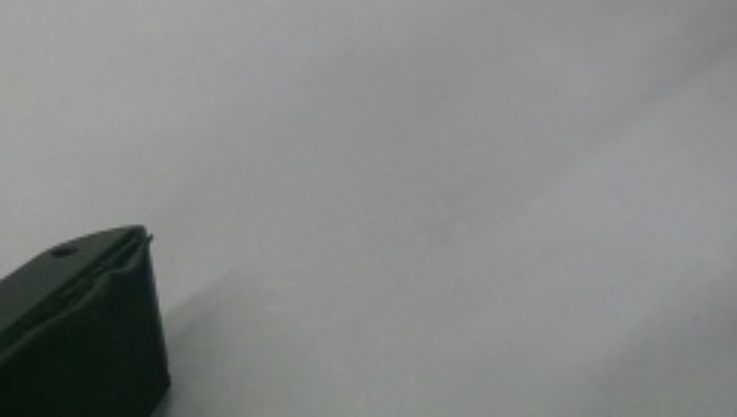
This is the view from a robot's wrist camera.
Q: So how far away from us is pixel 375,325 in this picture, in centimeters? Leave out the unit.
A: 10.1
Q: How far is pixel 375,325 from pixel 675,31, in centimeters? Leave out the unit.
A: 8.0
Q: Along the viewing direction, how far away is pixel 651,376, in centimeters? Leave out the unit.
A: 9.2
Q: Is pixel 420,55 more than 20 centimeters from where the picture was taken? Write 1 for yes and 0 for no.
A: 0
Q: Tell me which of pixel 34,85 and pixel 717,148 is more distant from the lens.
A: pixel 34,85
